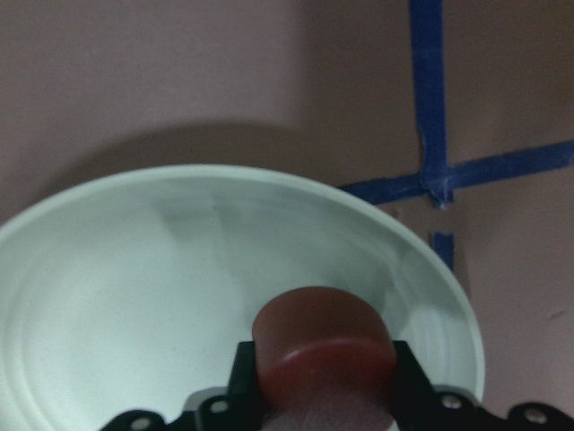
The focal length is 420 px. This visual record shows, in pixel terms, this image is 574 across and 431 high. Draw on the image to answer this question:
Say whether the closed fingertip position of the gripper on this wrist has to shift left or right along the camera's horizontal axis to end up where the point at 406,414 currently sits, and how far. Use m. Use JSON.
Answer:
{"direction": "right", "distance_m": 0.022}

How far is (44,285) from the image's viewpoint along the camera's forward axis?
0.474 ft

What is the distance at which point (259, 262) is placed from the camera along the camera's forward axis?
15.3 centimetres

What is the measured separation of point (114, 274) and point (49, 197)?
0.112ft

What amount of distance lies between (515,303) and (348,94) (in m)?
0.12

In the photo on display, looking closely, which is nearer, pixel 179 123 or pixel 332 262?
pixel 179 123

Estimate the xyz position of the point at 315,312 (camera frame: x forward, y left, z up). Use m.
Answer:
(0.128, -0.008, -0.029)

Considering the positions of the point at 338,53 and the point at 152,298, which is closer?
the point at 338,53

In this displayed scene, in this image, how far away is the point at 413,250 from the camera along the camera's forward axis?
0.450ft

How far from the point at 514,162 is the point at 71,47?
0.15 meters

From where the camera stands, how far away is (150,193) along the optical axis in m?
0.13

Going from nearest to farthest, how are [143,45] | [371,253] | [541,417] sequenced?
[541,417], [143,45], [371,253]

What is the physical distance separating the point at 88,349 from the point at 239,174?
102 mm

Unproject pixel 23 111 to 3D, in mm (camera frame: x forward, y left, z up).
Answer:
(128, 82, 33)

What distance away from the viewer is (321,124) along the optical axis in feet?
0.45

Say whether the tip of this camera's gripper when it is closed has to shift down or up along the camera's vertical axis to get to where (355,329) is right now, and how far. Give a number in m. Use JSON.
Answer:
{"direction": "up", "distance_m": 0.024}

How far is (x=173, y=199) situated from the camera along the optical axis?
13.3 cm

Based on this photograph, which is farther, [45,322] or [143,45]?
[45,322]

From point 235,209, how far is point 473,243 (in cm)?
9.4

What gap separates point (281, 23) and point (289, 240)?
70mm

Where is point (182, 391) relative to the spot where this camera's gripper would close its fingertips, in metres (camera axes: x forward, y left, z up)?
(0.016, 0.058, -0.016)

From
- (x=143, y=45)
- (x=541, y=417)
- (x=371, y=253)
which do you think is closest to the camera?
(x=541, y=417)

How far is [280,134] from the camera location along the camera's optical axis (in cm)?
13.7

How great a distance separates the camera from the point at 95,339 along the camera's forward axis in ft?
0.53

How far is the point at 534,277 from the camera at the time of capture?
17.1 cm

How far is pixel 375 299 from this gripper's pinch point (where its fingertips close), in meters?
0.03

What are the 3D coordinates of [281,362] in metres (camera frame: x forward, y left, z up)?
(0.120, 0.002, -0.042)
